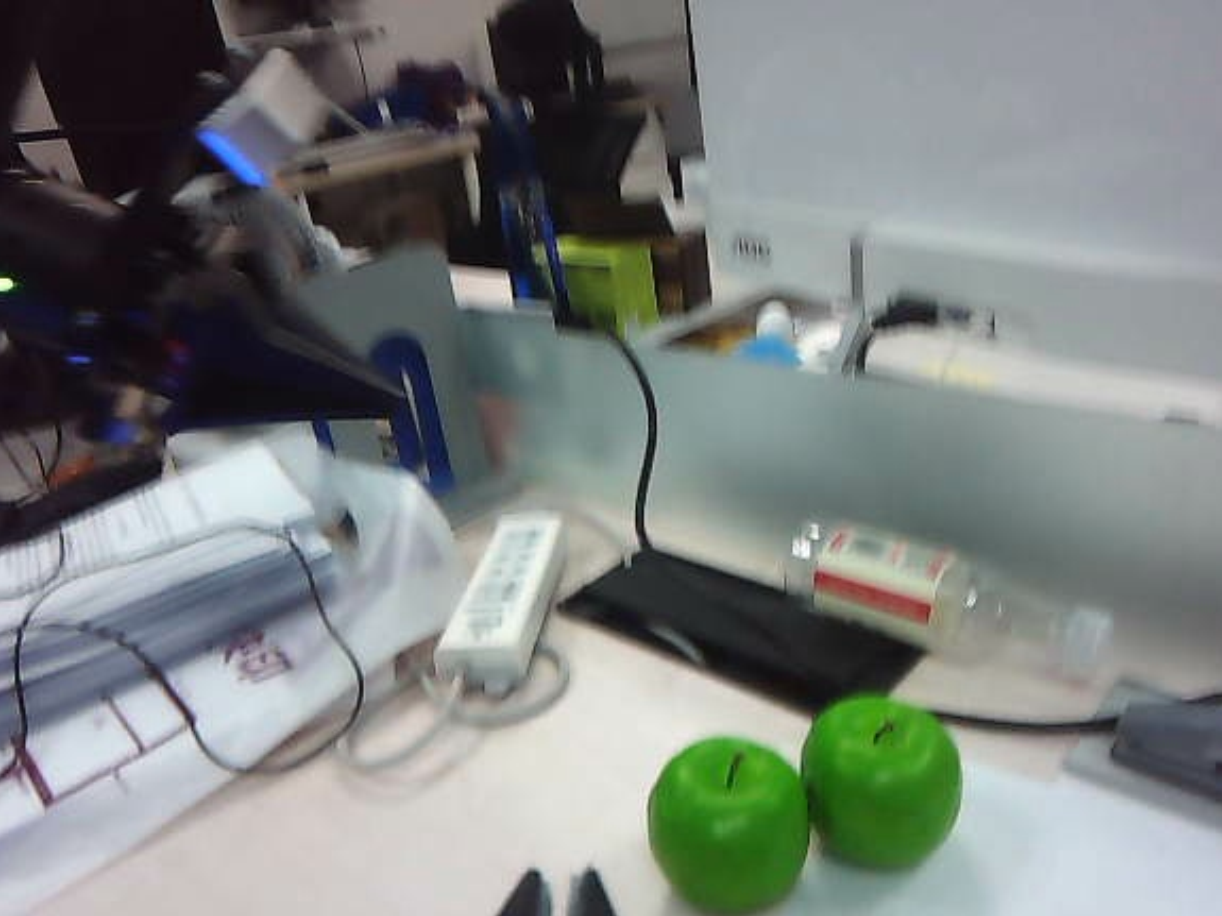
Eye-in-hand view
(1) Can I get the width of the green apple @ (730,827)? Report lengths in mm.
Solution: 76 mm.
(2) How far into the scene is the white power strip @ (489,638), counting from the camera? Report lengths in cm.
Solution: 64.5 cm.
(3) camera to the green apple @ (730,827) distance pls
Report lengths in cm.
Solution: 44.6 cm.
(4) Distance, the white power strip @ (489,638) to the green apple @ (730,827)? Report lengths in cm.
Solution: 25.3 cm.
